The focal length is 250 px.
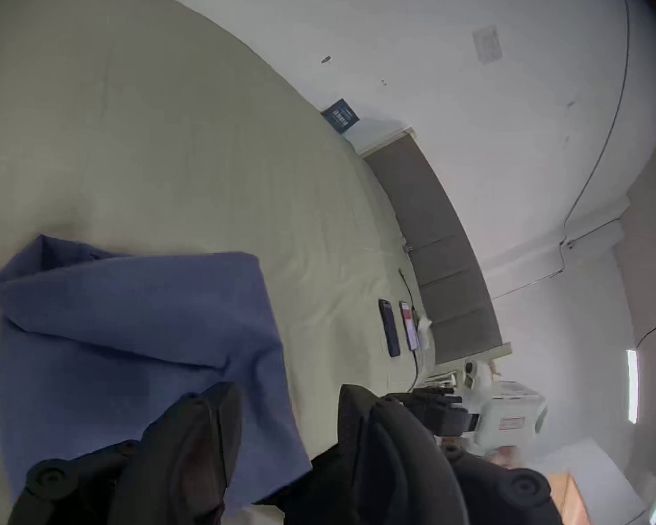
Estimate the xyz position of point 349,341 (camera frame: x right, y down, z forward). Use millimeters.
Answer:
(38, 132, 412)

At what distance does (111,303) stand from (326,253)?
1.190 ft

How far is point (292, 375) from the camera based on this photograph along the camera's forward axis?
0.868ft

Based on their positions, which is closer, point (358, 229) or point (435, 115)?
point (358, 229)

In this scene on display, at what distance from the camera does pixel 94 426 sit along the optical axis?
0.082 m

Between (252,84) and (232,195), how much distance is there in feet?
1.388

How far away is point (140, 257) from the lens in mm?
158

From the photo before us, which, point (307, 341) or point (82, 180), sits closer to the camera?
point (82, 180)

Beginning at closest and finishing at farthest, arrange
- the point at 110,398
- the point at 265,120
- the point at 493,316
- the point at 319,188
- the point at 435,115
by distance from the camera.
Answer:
the point at 110,398, the point at 265,120, the point at 319,188, the point at 493,316, the point at 435,115

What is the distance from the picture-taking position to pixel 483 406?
23.9 cm

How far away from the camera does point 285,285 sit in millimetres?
313

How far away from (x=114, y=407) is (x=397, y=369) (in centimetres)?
60.0

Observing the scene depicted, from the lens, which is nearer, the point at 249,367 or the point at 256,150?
the point at 249,367

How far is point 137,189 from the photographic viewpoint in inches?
6.85

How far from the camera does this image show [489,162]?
5.407ft

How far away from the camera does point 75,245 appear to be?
0.360 feet

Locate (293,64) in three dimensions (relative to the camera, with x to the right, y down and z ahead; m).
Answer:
(-0.112, -0.826, 0.846)

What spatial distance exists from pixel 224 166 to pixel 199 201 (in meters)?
0.081

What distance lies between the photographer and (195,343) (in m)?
0.168

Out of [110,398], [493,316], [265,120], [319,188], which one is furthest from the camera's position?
[493,316]

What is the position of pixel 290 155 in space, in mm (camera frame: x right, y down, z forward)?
(-71, -222, 494)

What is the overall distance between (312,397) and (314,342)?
0.242 feet

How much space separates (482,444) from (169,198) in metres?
0.441
